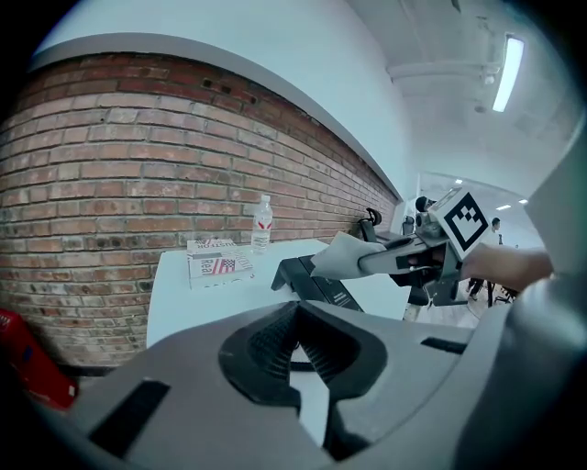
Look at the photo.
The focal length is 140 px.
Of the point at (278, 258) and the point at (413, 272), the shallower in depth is the point at (413, 272).
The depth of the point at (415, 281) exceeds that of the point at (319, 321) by 4 inches.
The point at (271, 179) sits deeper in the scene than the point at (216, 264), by 10 inches.
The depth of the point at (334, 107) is 21 inches.
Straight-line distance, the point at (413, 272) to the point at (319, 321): 8 inches.
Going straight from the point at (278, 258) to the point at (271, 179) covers 14 inches.
